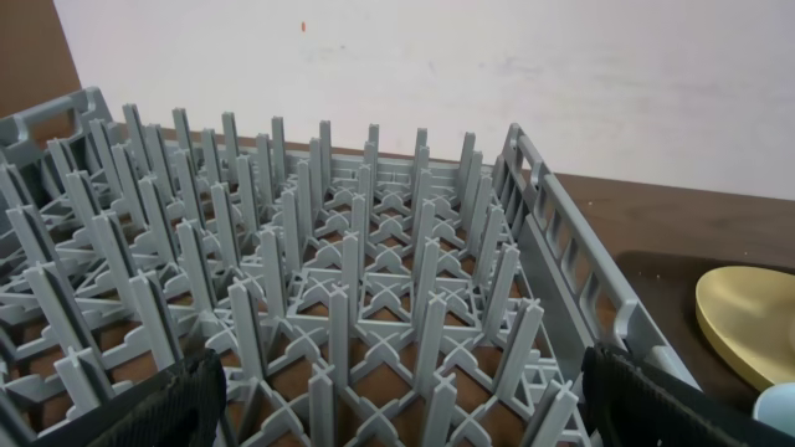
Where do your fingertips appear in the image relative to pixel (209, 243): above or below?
below
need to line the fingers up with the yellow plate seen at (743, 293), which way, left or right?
right
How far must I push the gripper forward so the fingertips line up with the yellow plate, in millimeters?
237 mm
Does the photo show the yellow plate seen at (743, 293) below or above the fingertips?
above
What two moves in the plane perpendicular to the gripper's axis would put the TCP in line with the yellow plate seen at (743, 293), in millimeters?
322 mm to the right, 151 mm down
